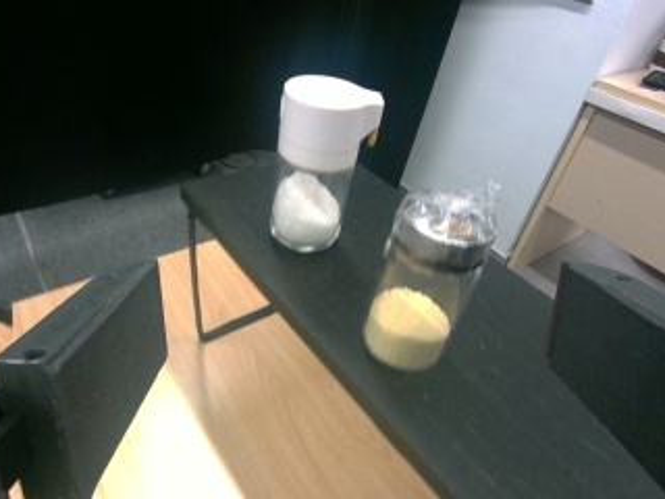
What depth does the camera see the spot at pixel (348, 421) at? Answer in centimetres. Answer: The depth is 55 centimetres.
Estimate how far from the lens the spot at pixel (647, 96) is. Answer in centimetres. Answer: Approximately 129 centimetres.
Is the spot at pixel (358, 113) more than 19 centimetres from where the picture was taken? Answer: Yes
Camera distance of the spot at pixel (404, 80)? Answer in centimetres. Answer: It's roughly 167 centimetres from the lens.
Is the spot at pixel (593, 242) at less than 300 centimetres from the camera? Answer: Yes
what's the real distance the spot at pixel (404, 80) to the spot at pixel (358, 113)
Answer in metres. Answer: Somewhere around 1.46 metres.
